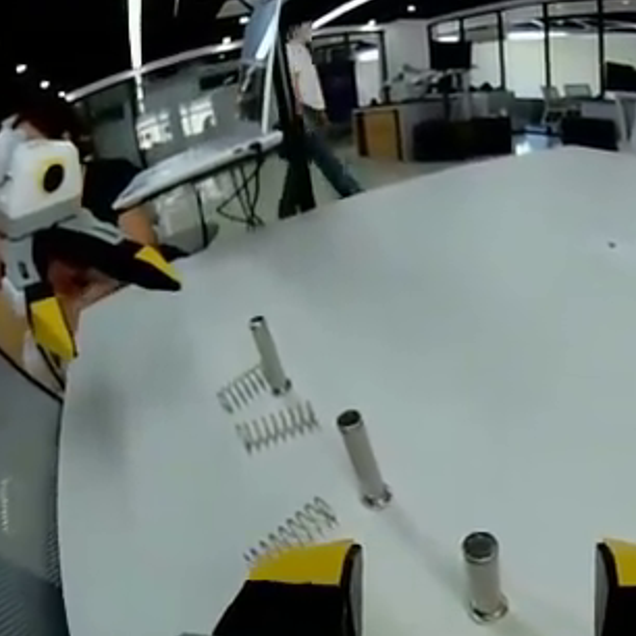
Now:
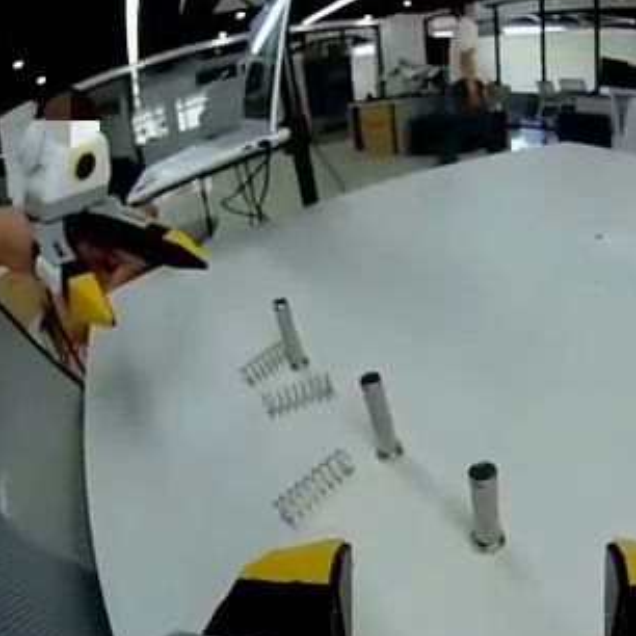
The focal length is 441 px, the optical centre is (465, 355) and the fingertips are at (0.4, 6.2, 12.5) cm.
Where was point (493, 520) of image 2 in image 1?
[494, 590]
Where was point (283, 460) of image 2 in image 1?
[259, 501]
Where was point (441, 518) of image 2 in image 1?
[433, 577]
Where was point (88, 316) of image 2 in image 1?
[51, 344]
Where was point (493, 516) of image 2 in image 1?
[494, 586]
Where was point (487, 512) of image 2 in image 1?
[487, 584]
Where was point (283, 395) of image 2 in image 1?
[261, 427]
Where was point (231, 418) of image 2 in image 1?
[207, 448]
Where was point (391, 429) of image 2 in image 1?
[376, 472]
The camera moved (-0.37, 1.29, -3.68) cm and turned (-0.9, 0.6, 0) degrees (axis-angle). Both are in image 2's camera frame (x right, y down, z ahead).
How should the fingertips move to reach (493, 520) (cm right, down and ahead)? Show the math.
Same point in image 1: (494, 590)
Lens distortion: too large to triangulate
Depth ≈ 18.8 cm
Right of the camera ≈ 1.2 cm
Down from the camera ≈ 7.4 cm
From the fingertips = (right, down, depth) − fingertips = (1.2, 7.4, 18.8) − (0.4, 6.2, 12.5) = (0.8, 1.2, 6.3) cm
Between the fingers? no
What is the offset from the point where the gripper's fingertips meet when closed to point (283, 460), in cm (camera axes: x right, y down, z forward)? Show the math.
Same point in image 1: (259, 501)
Lens distortion: too large to triangulate
Depth ≈ 25.5 cm
Right of the camera ≈ -11.4 cm
Down from the camera ≈ 6.6 cm
From the fingertips = (right, down, depth) − fingertips = (-11.4, 6.6, 25.5) − (0.4, 6.2, 12.5) = (-11.8, 0.4, 13.0) cm
Between the fingers? no
